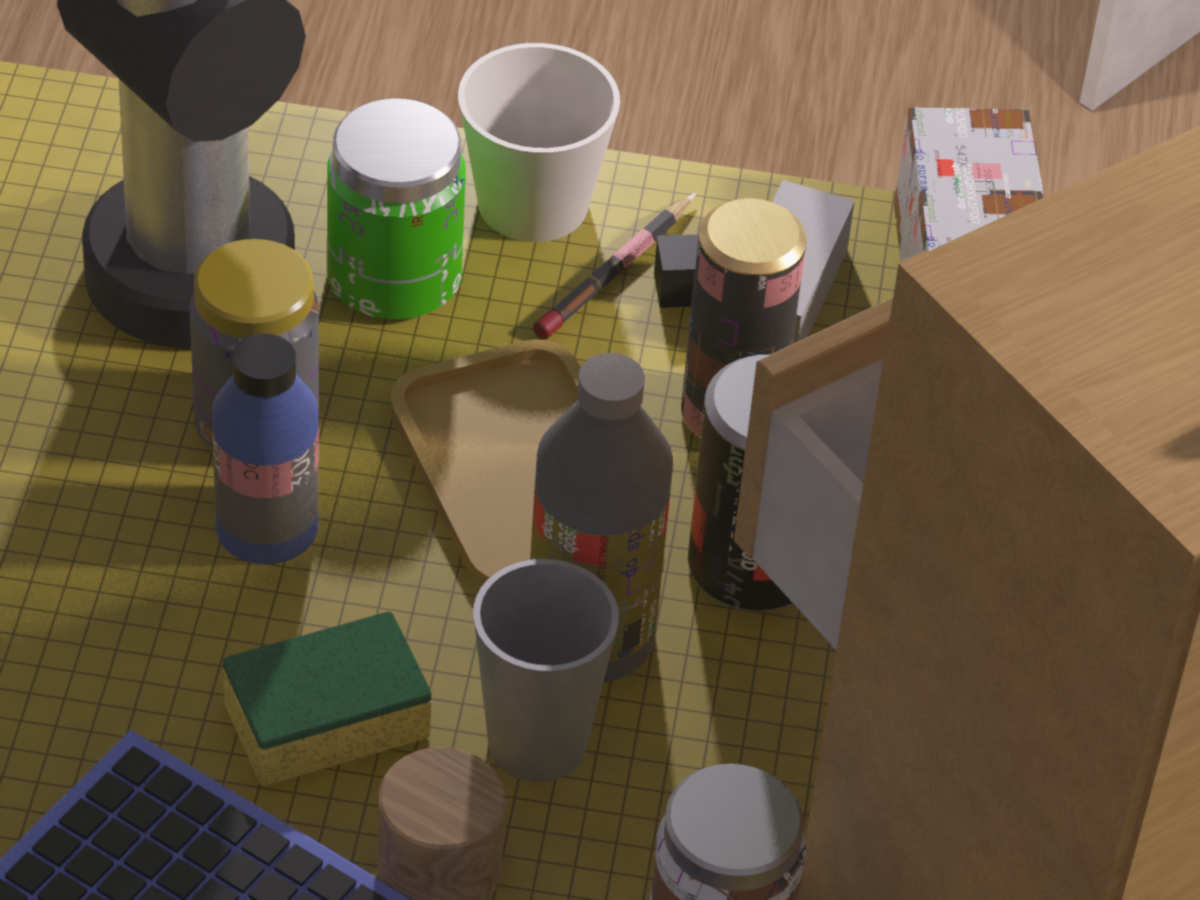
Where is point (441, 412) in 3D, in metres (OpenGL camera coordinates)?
(-0.081, 0.019, -1.923)

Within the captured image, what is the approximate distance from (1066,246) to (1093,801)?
217 millimetres

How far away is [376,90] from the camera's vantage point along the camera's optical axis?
317.0 cm

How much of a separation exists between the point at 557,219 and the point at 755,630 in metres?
0.28

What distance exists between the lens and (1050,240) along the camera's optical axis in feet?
4.71

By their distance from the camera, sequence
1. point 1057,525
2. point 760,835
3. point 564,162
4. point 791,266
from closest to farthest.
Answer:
point 1057,525, point 760,835, point 791,266, point 564,162

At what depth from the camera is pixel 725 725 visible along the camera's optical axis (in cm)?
179.9

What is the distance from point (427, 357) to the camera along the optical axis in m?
1.95

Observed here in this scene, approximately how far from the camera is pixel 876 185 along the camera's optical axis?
312.5 centimetres

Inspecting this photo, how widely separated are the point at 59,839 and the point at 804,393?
404mm

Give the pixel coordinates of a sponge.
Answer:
[326, 698]

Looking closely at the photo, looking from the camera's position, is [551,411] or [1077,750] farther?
[551,411]

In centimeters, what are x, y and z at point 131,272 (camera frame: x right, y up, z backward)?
(-24.2, 9.2, -193.4)

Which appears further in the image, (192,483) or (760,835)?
(192,483)

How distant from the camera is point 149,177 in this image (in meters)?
1.89

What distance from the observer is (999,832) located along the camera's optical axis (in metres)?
1.53

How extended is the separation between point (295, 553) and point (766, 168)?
134.2 centimetres

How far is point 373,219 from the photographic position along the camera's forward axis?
1911 millimetres
